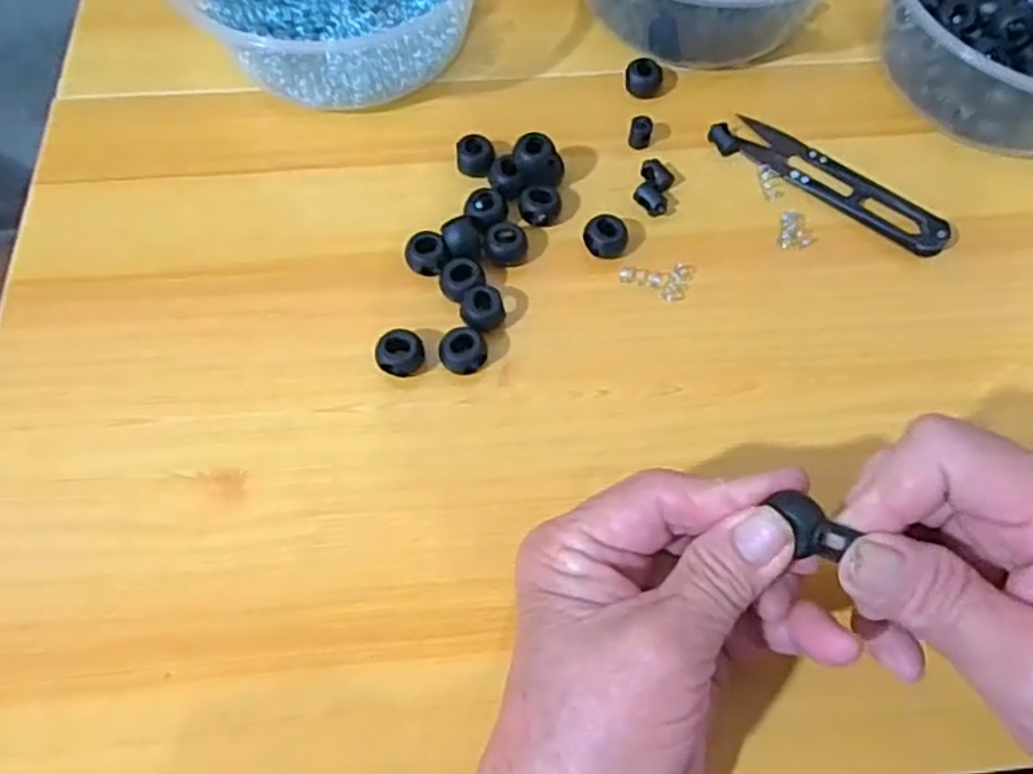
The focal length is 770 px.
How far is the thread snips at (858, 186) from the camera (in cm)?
32.4
